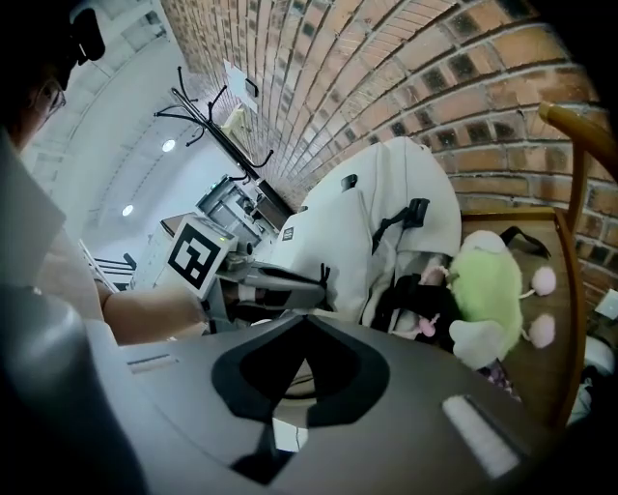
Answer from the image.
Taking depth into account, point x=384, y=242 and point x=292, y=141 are 86.3 centimetres apart.
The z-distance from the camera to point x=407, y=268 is 14.0 centimetres.
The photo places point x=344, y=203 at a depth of 20.4 centimetres.
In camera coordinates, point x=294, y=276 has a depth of 20.4 centimetres.
